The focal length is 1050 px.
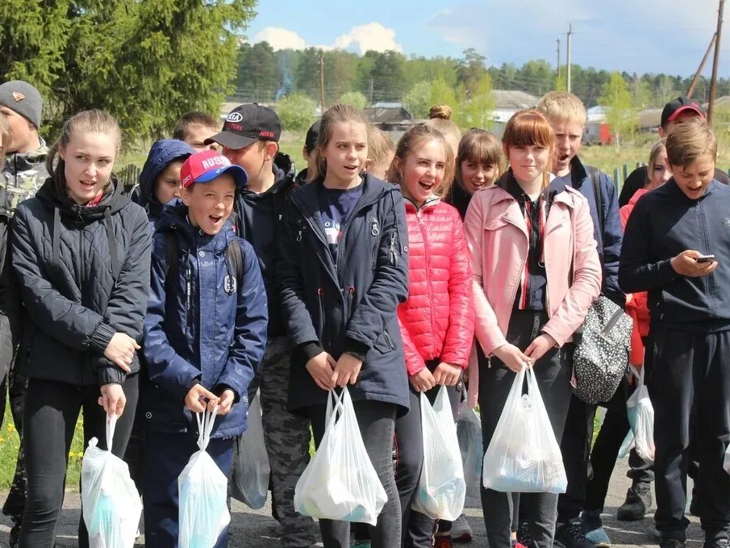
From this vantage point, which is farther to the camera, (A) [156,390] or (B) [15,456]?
(B) [15,456]

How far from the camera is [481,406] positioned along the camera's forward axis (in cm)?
487

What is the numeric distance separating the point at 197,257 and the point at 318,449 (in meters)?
0.92

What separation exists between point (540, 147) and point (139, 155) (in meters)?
22.2

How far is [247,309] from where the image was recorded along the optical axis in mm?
4277

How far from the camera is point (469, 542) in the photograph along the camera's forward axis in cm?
562

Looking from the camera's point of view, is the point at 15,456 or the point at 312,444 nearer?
the point at 15,456

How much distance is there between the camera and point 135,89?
20.4 m

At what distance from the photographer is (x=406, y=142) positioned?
191 inches

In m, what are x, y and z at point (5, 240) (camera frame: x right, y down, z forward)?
(-1.41, -0.13, 4.07)

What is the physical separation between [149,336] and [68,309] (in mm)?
360

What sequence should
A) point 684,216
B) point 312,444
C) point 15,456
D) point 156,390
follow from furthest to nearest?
point 312,444 > point 15,456 > point 684,216 > point 156,390

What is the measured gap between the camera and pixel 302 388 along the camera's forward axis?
447cm

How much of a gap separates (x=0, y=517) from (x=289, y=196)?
2.54m

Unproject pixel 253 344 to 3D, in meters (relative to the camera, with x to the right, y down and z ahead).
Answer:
(-0.45, 0.29, 4.25)

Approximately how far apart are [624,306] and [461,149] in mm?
1212

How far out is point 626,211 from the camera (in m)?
6.23

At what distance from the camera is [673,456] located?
17.0ft

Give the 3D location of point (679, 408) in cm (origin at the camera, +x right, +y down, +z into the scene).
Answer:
(151, 65, 514)

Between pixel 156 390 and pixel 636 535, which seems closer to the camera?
pixel 156 390

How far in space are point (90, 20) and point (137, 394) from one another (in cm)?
1748

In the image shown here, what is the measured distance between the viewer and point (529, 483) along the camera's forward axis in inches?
180

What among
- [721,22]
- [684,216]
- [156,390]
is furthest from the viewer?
[721,22]
